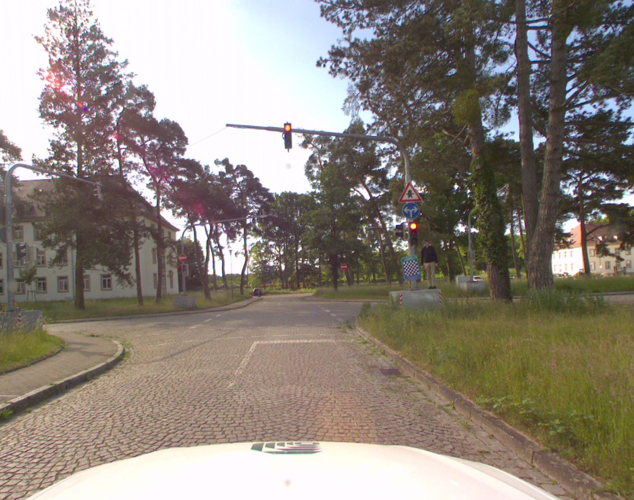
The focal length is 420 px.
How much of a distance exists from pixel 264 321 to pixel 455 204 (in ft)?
98.9

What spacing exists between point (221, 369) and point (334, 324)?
8.42 meters

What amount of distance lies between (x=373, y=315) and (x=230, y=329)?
5291 mm

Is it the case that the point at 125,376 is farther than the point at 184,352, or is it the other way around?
the point at 184,352

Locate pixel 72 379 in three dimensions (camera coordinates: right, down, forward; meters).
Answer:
(-4.47, 2.30, 7.04)

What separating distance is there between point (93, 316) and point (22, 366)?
19466 millimetres

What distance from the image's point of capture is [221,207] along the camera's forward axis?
36.5 m

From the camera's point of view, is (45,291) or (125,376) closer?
(125,376)

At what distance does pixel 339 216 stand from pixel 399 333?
109 ft

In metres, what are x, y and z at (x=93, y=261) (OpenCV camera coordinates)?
(-14.41, 0.75, 25.52)

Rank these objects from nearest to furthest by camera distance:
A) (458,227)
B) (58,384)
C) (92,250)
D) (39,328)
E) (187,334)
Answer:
(58,384), (39,328), (187,334), (92,250), (458,227)

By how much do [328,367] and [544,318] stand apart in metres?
6.15

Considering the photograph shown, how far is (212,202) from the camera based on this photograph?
3538cm

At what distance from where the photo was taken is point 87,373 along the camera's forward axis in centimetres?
762

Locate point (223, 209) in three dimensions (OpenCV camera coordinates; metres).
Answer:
(-8.79, -3.60, 38.12)

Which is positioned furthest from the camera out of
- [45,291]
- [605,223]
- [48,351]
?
[45,291]

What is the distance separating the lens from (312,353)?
9185 millimetres

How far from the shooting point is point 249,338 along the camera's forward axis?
39.6 ft

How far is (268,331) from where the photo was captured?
13703 mm

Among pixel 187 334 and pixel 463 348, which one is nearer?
pixel 463 348

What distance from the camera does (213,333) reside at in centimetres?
1418

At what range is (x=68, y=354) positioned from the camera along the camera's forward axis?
10093 millimetres

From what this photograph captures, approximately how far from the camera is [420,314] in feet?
37.8
